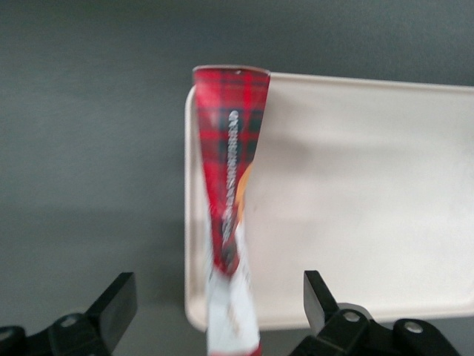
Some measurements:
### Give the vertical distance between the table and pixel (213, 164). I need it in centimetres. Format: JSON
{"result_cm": 11.7}

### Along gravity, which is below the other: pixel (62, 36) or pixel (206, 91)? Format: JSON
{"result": "pixel (62, 36)"}

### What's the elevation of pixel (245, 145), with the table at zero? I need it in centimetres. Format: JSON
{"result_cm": 11.7}

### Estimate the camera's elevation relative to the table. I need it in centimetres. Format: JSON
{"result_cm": 27.3}

